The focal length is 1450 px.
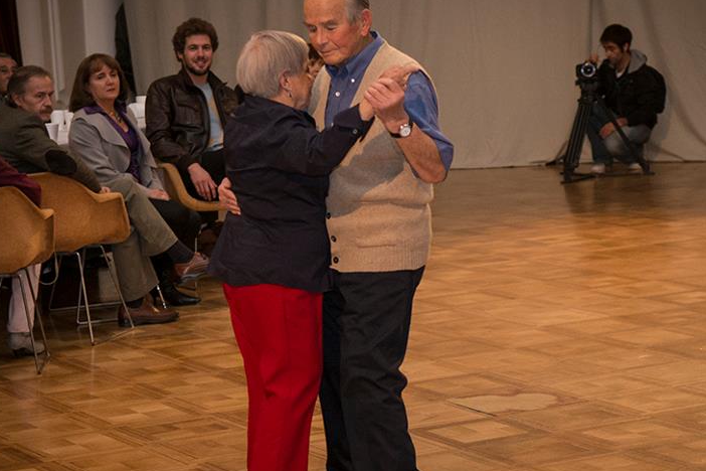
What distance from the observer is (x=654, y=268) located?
25.4ft

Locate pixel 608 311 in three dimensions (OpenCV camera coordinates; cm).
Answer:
(117, 35, 660)

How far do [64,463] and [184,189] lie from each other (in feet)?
11.5

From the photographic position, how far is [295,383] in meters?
3.65

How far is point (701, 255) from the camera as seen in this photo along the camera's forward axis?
8.13 m

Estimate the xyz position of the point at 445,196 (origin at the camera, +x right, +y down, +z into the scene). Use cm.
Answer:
(75, -32, 1184)

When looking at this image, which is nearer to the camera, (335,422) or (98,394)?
(335,422)

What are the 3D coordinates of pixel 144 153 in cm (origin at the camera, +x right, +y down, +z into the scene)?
(-105, -41, 727)

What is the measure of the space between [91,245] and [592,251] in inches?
128

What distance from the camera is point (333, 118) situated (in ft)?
11.7

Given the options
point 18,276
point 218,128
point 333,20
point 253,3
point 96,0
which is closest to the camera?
point 333,20

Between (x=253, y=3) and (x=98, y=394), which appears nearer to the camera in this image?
(x=98, y=394)

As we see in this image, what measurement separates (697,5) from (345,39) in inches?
457

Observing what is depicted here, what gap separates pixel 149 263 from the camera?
697 centimetres

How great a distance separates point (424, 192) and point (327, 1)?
53 cm

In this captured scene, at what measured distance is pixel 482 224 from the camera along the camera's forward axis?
9.88 meters

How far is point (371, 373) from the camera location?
3579 millimetres

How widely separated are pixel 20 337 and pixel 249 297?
282cm

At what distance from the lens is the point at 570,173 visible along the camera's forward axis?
12587 mm

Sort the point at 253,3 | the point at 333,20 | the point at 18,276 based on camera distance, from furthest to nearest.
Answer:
the point at 253,3, the point at 18,276, the point at 333,20

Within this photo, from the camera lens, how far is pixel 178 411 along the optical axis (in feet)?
16.7

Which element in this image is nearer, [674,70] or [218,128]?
[218,128]

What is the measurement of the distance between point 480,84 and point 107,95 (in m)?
7.95
